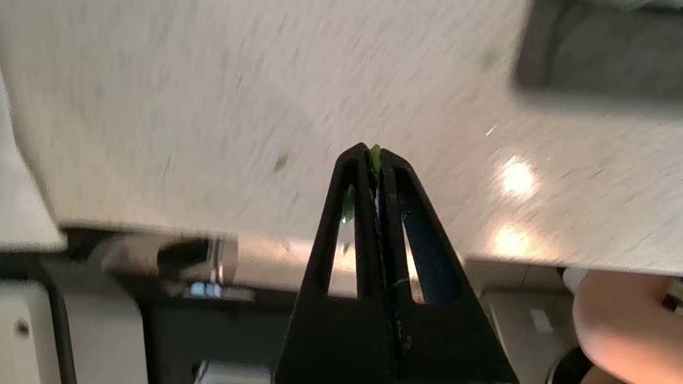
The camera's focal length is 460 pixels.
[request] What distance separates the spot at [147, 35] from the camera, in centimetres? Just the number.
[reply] 23.1
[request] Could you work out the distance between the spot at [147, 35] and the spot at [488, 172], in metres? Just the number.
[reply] 0.195
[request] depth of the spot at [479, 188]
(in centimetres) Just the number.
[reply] 25.8
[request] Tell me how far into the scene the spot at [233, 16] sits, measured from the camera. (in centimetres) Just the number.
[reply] 22.5
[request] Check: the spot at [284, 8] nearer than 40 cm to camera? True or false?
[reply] true
